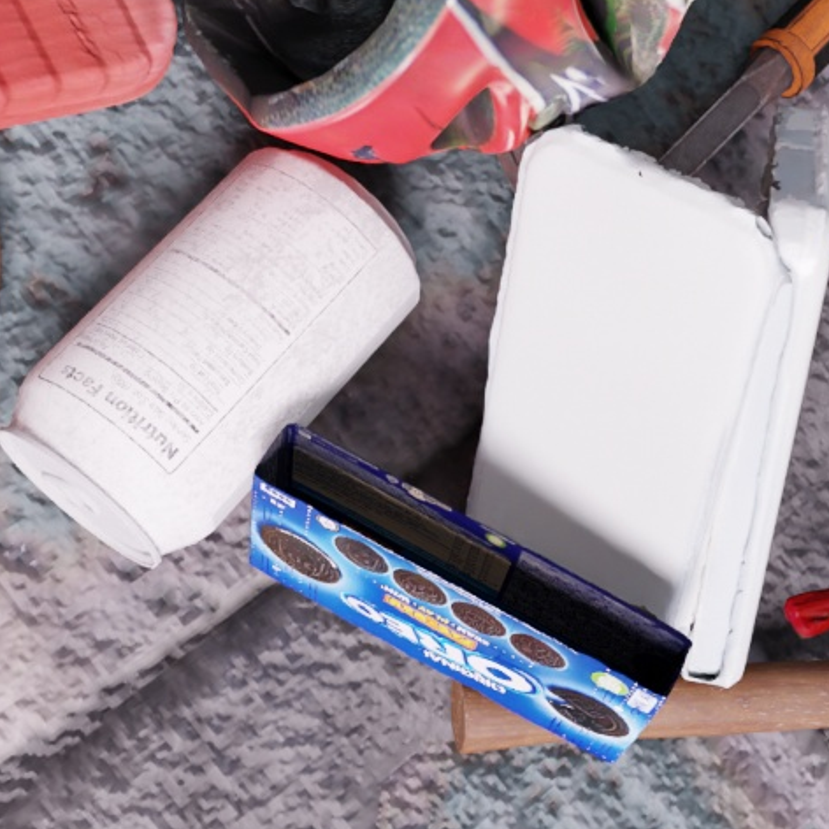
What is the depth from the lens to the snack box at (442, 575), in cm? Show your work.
Opposite edges: (252, 482), (663, 703)
True size across the line of sight ≈ 15.7 cm
Size in the image = sqrt((663 - 252)^2 + (703 - 482)^2) = 467 px
Focal length ≈ 1610 px
Distance = focal length * true size / size in the image = 1610 * 15.7 / 467 = 54.1 cm
